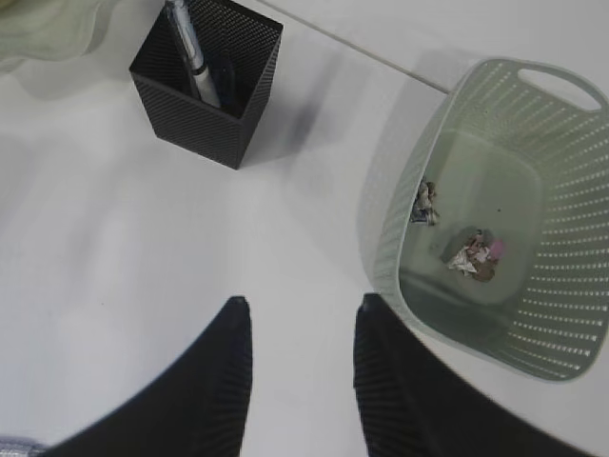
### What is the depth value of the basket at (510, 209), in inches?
I'd estimate 16.2 inches.

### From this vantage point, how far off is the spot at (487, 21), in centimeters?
The depth is 45.4 centimeters.

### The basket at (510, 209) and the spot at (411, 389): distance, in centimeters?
Just about 37.4 centimeters.

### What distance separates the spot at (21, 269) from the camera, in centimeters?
34.4 centimeters or so.

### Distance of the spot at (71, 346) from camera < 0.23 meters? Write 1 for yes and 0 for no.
0

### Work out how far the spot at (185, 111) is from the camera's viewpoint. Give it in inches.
Close to 11.9 inches.

